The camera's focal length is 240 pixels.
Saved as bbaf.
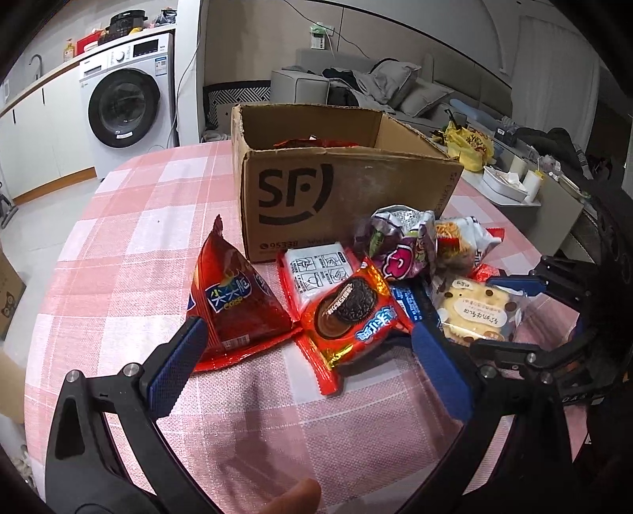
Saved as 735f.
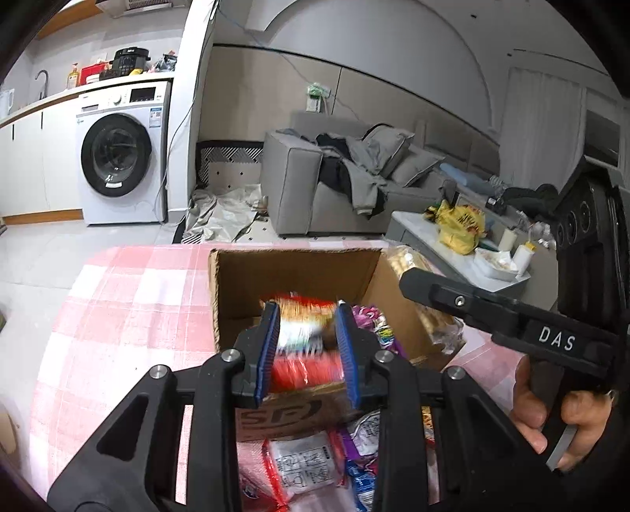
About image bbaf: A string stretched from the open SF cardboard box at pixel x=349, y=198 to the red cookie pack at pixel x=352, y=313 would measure 0.104 meters.
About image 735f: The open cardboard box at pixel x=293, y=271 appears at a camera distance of 0.335 meters.
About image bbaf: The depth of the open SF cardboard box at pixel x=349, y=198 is 0.218 meters.
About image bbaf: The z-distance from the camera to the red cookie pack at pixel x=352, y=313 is 0.175 meters.
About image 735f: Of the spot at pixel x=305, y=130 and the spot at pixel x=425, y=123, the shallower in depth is the spot at pixel x=305, y=130.
